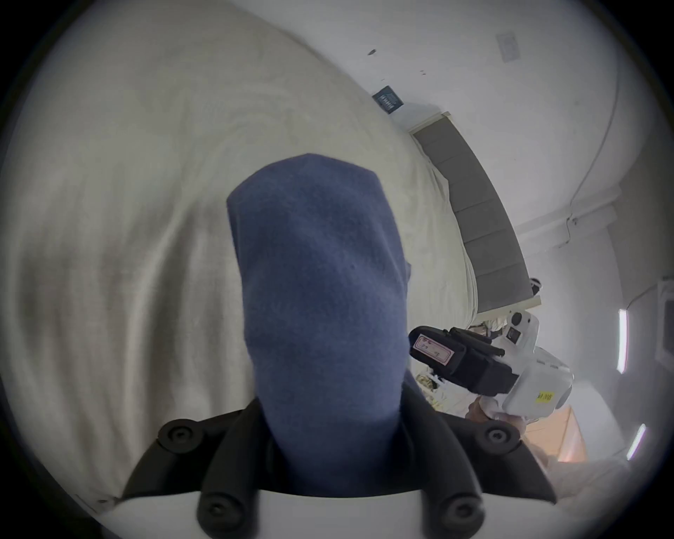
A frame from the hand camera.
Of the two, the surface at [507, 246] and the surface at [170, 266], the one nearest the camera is the surface at [170, 266].
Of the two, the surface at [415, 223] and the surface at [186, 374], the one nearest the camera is the surface at [186, 374].
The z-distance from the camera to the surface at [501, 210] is 68.9cm.
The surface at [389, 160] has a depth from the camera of 45.5cm.
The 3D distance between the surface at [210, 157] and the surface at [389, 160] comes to 45.1cm.
